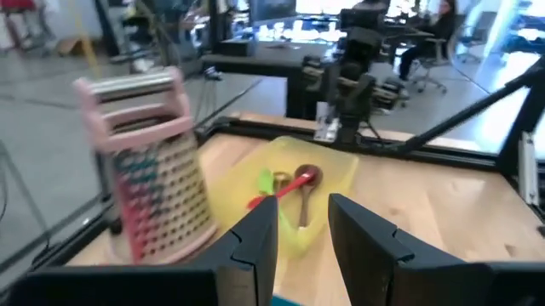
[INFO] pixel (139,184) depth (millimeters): 323
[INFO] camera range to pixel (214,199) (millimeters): 440
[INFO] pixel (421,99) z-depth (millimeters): 3761
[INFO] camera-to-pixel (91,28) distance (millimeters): 4421
